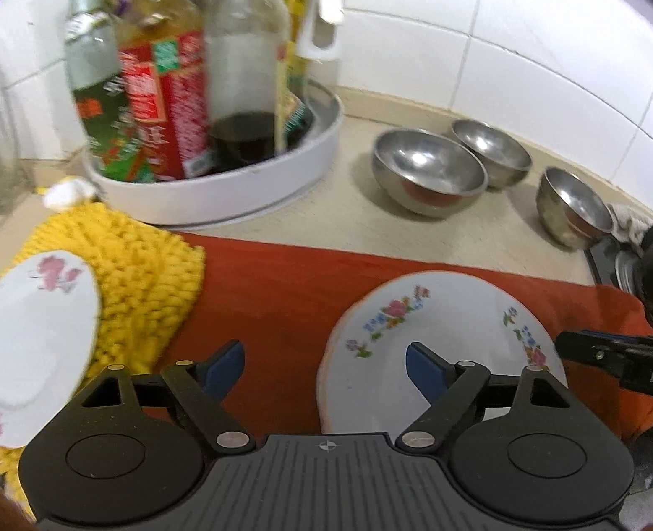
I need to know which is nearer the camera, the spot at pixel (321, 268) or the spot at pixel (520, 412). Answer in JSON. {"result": "spot at pixel (520, 412)"}
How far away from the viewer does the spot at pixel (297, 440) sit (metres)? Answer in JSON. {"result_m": 0.058}
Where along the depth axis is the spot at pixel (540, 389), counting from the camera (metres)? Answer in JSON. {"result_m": 0.078}
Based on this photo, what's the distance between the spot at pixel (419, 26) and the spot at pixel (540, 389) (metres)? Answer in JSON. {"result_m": 0.434}
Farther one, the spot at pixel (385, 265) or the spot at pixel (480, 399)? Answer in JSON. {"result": "spot at pixel (385, 265)"}
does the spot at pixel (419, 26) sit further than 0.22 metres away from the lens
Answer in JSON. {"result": true}
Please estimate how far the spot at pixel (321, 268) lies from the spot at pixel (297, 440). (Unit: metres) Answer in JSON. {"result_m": 0.188}
